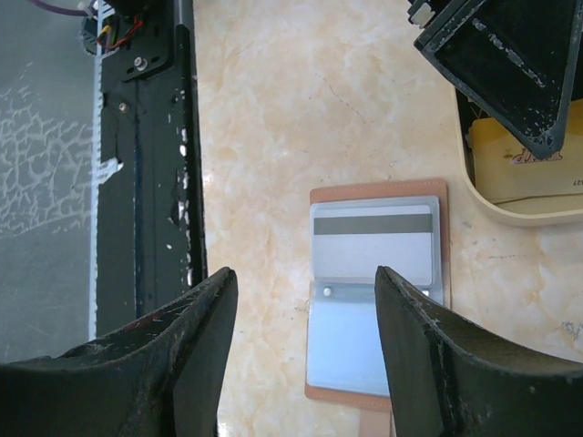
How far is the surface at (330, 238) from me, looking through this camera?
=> 29 centimetres
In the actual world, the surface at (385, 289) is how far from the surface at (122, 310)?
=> 33 centimetres
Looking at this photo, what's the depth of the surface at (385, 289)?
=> 13 centimetres
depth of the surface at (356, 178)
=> 31 centimetres
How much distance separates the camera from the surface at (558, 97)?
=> 17 centimetres
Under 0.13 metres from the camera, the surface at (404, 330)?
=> yes
